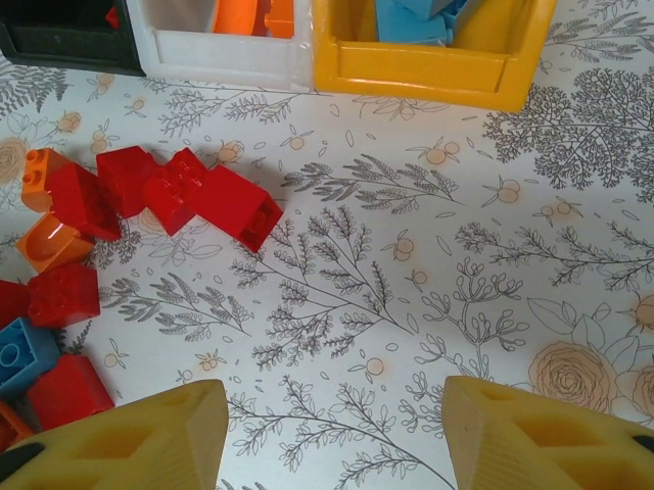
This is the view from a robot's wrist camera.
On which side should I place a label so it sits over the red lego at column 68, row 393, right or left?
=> Left
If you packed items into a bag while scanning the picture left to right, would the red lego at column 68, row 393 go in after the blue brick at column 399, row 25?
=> No
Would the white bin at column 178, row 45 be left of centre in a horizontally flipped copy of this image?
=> No
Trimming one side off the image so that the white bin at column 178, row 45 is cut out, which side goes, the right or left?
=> Left
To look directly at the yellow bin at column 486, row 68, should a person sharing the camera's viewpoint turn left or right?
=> Right
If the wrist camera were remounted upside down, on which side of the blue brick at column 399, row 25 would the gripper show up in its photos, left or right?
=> Right
